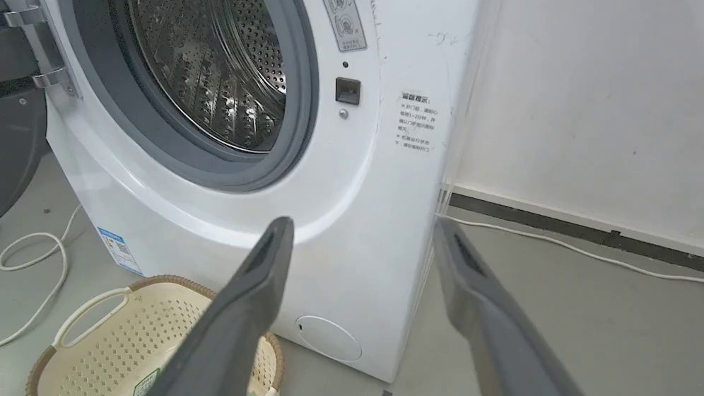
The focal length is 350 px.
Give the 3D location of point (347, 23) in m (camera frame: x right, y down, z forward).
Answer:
(-0.004, -0.139, 0.279)

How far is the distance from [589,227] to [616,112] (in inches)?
10.88

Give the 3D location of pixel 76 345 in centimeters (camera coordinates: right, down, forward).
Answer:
(-38.9, 20.8, 47.3)

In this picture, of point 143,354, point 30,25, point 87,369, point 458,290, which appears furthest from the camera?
point 143,354

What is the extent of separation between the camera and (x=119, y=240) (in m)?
0.638

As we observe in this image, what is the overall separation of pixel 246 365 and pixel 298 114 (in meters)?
0.295

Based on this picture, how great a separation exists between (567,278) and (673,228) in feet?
0.858

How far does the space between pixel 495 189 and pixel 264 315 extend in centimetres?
87.1

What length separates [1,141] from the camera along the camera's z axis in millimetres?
431

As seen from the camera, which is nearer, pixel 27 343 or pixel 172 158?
pixel 172 158

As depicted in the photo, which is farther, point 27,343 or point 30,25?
point 27,343

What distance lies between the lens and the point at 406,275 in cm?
38.2

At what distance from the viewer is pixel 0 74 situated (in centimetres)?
40.0

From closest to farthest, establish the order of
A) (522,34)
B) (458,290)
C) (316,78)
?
(458,290) → (316,78) → (522,34)

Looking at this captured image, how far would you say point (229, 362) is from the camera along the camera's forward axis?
65 millimetres

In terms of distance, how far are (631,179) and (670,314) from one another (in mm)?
288

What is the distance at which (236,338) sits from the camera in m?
0.070

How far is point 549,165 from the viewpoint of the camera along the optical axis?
0.782 meters

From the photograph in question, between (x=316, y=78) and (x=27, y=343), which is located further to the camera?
(x=27, y=343)

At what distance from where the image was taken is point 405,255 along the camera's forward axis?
36.7cm

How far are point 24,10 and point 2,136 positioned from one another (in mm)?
159

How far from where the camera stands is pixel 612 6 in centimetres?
59.2

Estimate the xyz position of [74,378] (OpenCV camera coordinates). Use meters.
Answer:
(-0.396, 0.257, 0.473)
